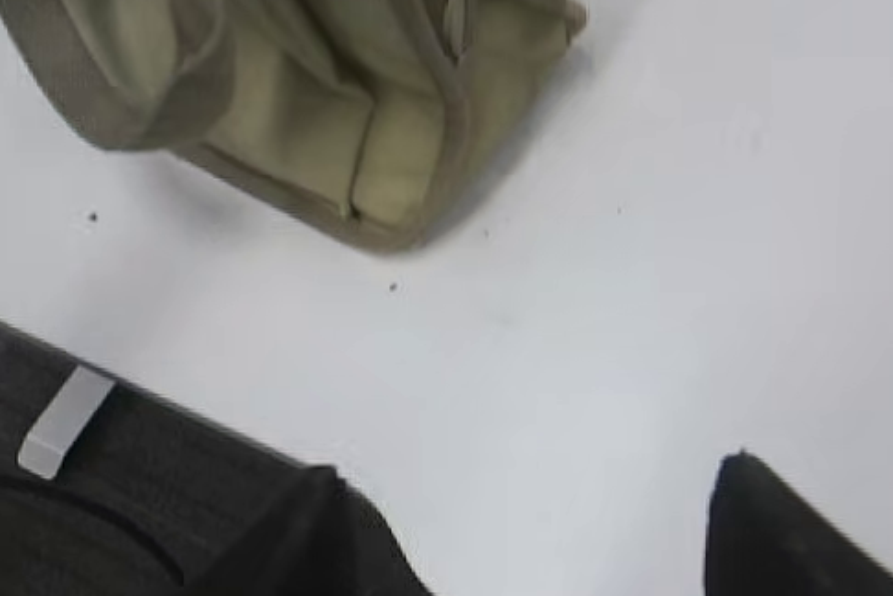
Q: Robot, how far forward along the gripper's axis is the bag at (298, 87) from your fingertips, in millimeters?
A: 257
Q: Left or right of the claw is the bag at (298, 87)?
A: left
